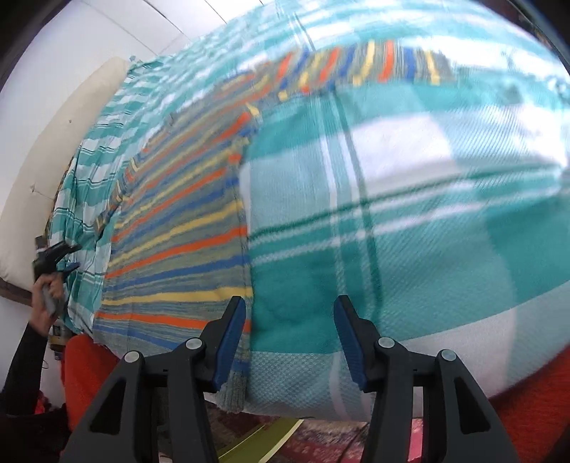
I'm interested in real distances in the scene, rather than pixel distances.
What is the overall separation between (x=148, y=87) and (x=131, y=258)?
113.2cm

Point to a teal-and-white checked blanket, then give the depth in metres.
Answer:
(410, 214), 0.117 metres

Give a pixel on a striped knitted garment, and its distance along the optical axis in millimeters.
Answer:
(171, 228), 241 millimeters

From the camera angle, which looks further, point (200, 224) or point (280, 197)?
point (200, 224)

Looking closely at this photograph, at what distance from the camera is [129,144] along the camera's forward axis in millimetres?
538

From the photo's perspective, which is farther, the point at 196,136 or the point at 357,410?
the point at 196,136

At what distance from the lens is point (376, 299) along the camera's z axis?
0.111 metres

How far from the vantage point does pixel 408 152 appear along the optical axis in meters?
0.131

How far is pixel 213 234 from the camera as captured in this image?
197mm

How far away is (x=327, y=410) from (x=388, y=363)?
0.067m

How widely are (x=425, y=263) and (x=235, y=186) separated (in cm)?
17.3

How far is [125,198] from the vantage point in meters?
0.398

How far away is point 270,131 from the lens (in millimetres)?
212

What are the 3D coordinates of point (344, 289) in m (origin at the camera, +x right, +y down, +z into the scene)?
(0.033, 0.026, 0.123)

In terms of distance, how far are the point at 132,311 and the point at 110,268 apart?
163mm

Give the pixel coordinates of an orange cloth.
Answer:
(89, 370)

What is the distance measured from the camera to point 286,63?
0.259 m

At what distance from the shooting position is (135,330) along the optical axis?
0.716 feet

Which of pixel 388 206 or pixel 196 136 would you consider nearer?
pixel 388 206

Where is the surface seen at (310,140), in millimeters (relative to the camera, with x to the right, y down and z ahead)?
(21, -92, 179)
